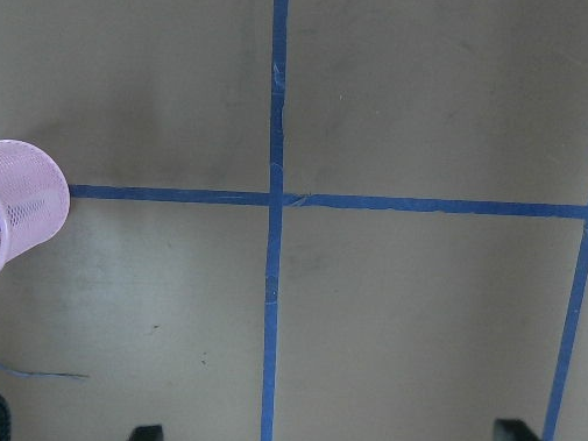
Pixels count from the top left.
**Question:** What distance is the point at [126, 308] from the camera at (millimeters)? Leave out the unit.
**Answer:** 435

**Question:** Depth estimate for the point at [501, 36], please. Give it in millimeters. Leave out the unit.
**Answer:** 381

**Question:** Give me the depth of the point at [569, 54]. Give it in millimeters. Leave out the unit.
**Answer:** 383

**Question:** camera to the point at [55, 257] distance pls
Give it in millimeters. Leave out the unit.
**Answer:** 425

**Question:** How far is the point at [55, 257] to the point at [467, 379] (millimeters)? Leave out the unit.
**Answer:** 350

